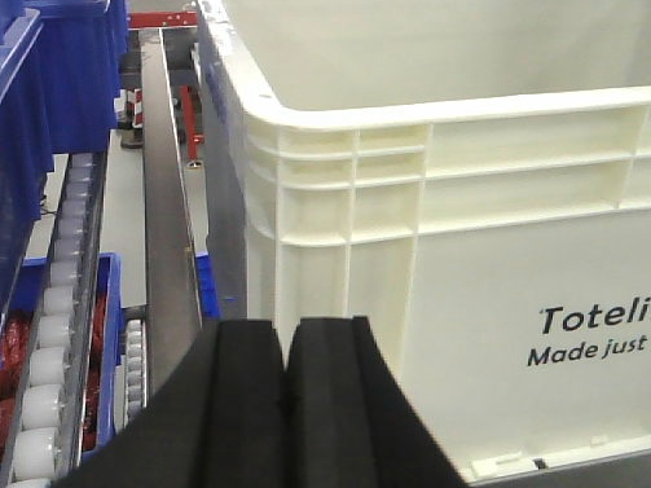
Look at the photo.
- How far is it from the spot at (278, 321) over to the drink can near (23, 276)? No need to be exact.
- not in view
